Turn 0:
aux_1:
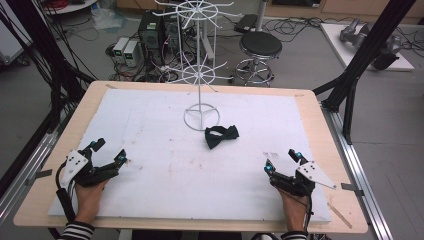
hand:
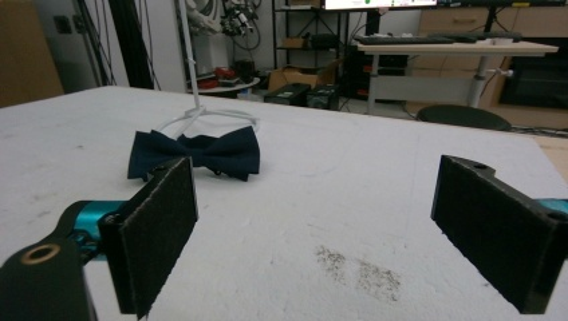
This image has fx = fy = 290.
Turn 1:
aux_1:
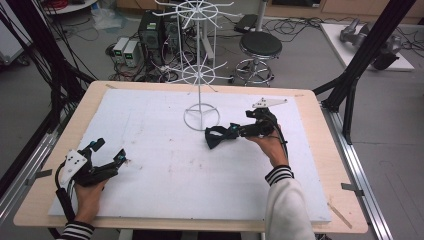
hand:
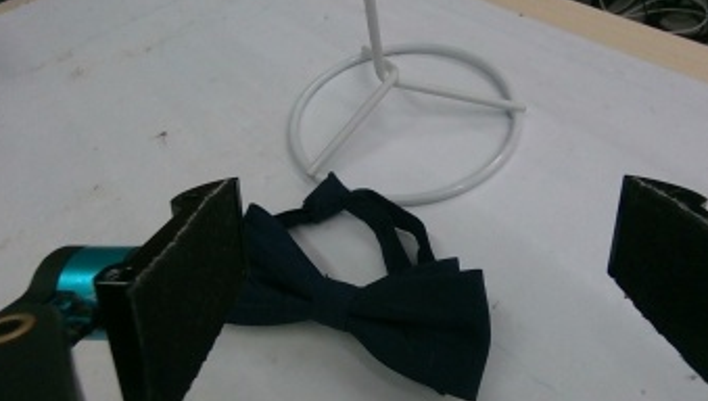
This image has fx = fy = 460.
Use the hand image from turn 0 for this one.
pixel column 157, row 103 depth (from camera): 0.520 meters
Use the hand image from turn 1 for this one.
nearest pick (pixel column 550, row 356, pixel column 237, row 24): Pixel column 550, row 356
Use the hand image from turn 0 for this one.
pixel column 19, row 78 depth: 1.637 meters
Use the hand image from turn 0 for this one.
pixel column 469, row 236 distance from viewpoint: 0.084 meters
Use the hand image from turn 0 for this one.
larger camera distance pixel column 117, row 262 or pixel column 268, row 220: Pixel column 268, row 220
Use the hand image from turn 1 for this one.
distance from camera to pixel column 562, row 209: 0.213 meters
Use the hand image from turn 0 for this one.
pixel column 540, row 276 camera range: 0.063 meters
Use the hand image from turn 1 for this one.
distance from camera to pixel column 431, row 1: 0.346 meters
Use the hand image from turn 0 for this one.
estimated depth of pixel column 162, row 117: 0.449 meters
